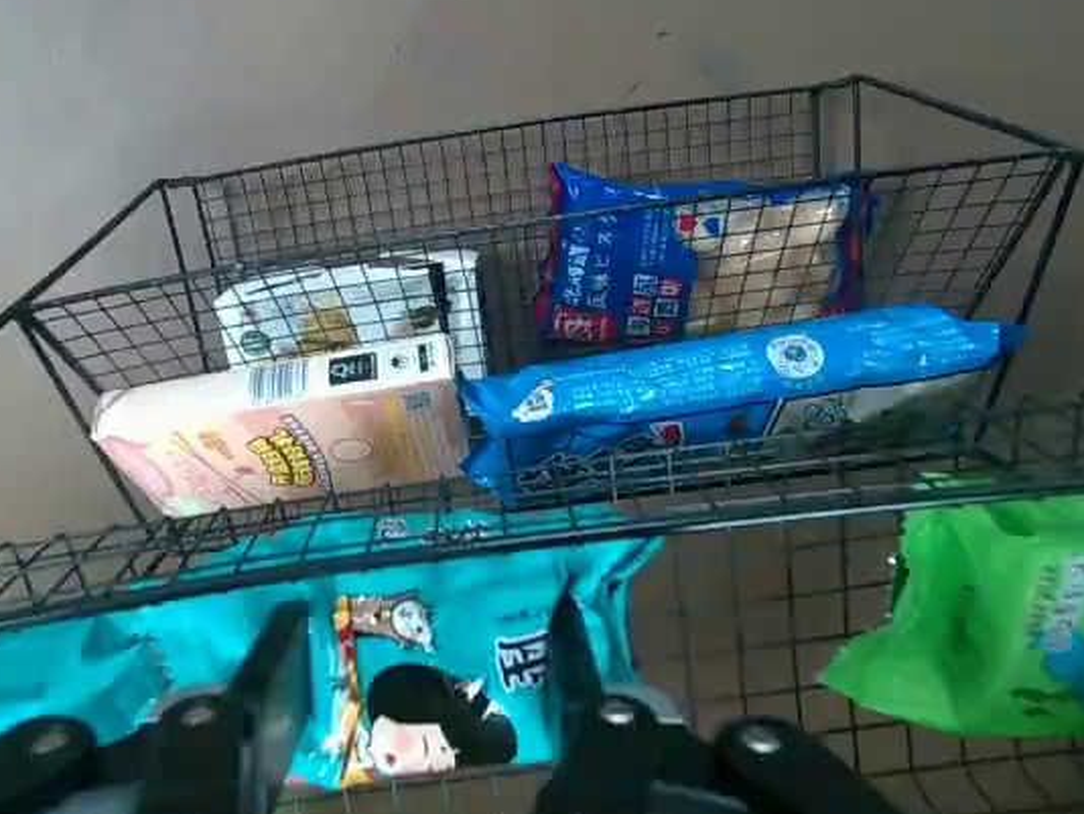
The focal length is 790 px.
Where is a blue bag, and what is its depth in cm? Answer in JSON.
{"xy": [555, 419], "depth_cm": 32.2}
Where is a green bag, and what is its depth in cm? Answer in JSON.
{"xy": [1001, 640], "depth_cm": 14.5}
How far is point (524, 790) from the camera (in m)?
0.580
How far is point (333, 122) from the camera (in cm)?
49.9
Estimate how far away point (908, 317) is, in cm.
32.6
